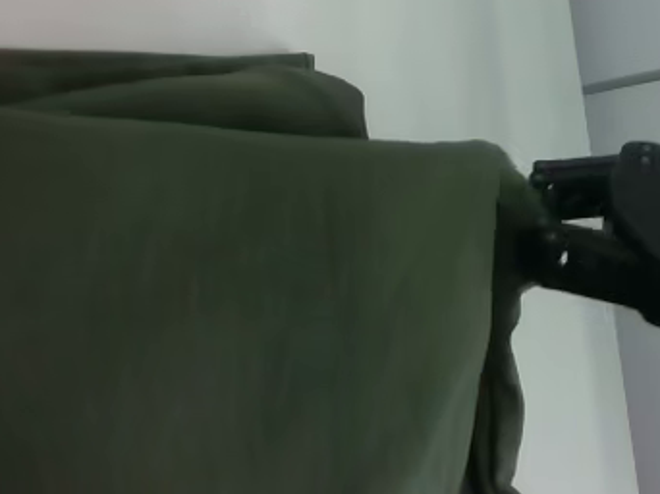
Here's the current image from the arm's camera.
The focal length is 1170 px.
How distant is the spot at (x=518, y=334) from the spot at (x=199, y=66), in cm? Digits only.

31

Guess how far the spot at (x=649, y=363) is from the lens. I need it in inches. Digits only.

33

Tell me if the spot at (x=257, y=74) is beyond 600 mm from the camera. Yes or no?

No.

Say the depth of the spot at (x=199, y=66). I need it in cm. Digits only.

36

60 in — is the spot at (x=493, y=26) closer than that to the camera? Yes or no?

Yes.

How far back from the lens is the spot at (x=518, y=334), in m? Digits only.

0.61

